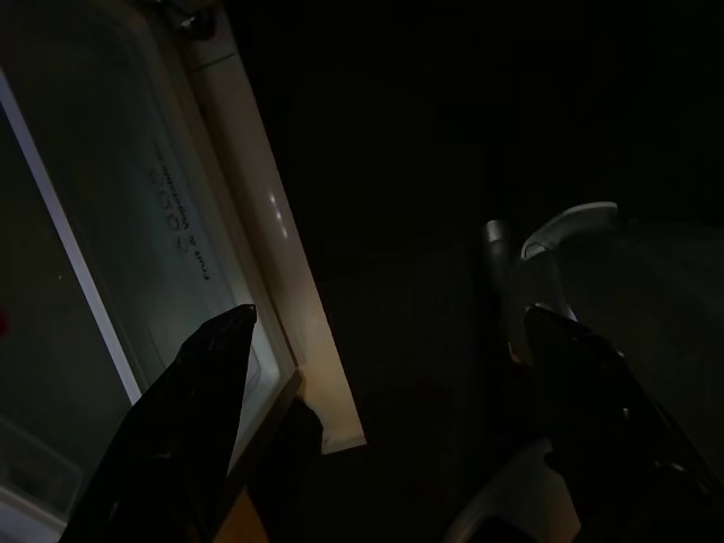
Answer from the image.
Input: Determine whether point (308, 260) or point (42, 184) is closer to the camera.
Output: point (42, 184)
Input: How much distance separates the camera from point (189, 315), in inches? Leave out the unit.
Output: 18.1
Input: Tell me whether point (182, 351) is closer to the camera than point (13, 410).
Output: Yep.
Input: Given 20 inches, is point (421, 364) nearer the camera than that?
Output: Nope.
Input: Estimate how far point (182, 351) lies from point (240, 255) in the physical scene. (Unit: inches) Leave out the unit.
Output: 18.4
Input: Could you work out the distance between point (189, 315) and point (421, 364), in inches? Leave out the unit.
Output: 12.1
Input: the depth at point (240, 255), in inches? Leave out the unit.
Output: 21.3
